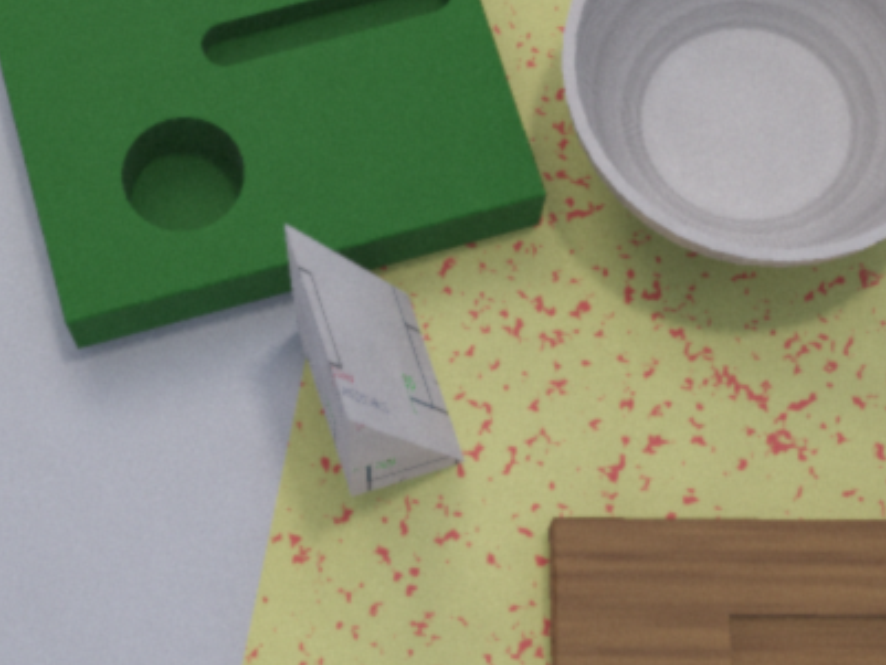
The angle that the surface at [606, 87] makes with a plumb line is 40 degrees.
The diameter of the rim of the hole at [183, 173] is 3.1 centimetres.
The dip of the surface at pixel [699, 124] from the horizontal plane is 0 degrees.
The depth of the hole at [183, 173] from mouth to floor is 1.8 centimetres.
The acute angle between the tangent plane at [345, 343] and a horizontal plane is 67 degrees.
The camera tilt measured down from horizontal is 71 degrees.
